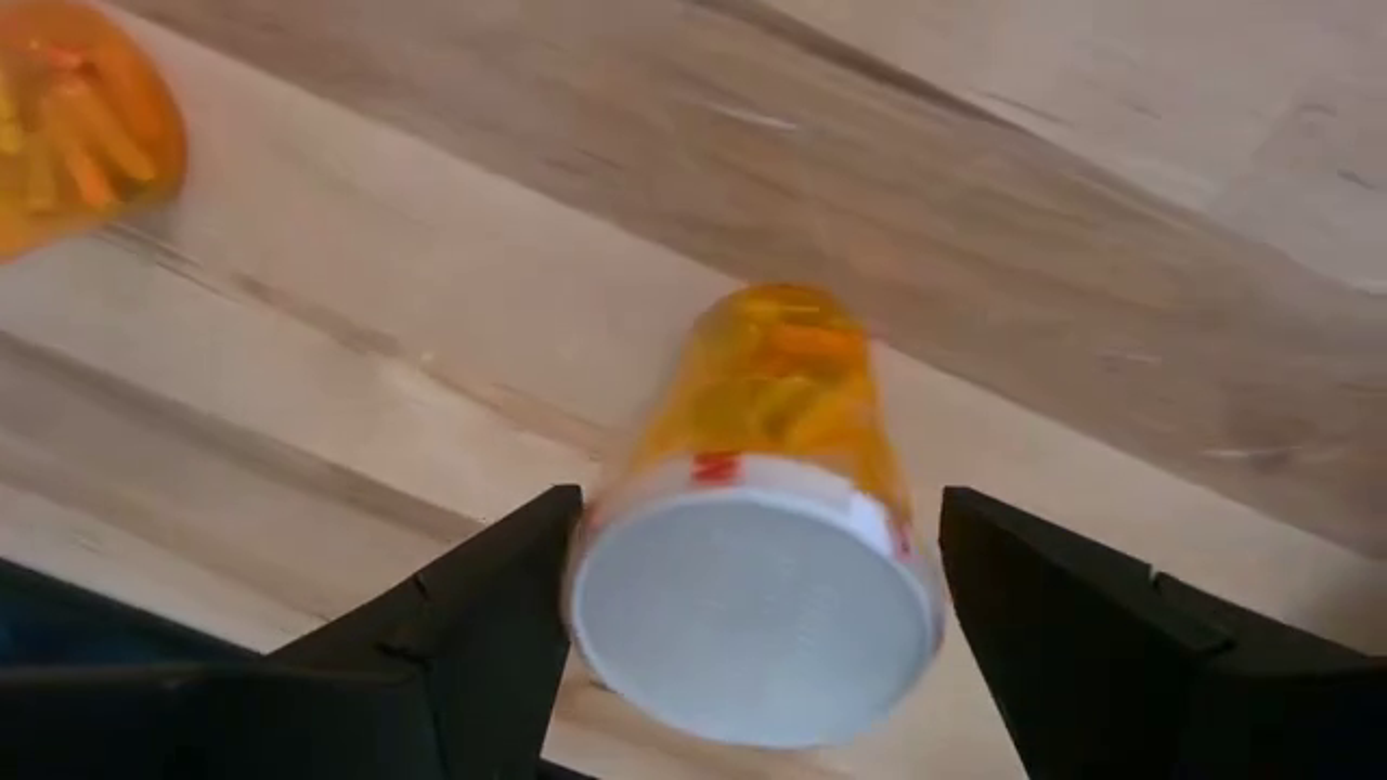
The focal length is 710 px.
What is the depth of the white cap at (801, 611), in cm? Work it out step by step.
Physical size ≈ 4.1 cm
Opposite edges: (582, 557), (937, 646)
Size in the image = √((937 − 582)² + (646 − 557)²) = 366 px
Distance = focal length × physical size / size in the image = 710 × 4.1 / 366 = 8.0 cm
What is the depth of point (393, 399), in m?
0.171
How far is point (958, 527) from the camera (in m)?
0.099
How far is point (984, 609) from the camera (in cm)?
9.2
